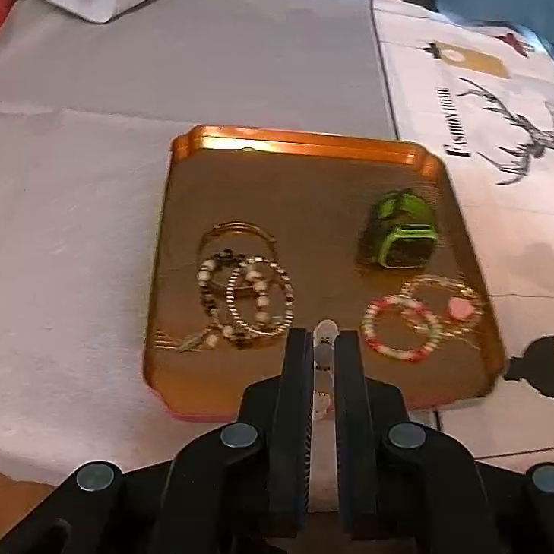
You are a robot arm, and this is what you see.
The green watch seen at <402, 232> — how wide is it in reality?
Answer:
5.7 cm.
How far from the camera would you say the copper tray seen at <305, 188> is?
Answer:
40.7 cm.
